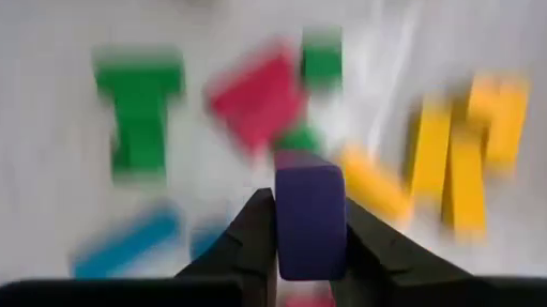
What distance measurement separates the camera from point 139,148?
0.802 feet

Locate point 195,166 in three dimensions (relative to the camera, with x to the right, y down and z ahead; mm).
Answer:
(-60, 10, 266)

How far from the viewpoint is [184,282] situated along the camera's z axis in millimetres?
36

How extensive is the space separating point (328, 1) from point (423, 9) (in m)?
0.09

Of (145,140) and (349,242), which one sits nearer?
(349,242)

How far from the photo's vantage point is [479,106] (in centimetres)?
26.6

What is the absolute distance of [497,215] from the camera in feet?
0.93

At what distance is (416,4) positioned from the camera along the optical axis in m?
0.31

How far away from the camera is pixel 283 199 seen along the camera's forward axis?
0.08 meters

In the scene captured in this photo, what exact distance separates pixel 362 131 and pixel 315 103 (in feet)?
0.14

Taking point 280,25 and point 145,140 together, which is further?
point 280,25

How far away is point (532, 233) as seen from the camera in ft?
0.93

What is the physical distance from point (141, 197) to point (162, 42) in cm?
12.8

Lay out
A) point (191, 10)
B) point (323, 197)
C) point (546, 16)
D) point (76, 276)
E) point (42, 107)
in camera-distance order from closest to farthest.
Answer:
point (323, 197), point (76, 276), point (42, 107), point (191, 10), point (546, 16)

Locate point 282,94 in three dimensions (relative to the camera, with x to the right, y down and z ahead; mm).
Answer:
(6, -45, 267)

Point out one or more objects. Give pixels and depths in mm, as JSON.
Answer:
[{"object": "small purple solid block", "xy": [308, 218], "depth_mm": 77}, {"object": "red block", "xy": [260, 95], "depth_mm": 265}, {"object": "green T-shaped block", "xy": [140, 106], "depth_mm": 239}]

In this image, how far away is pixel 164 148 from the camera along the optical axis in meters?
0.26

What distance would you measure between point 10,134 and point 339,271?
0.28 m
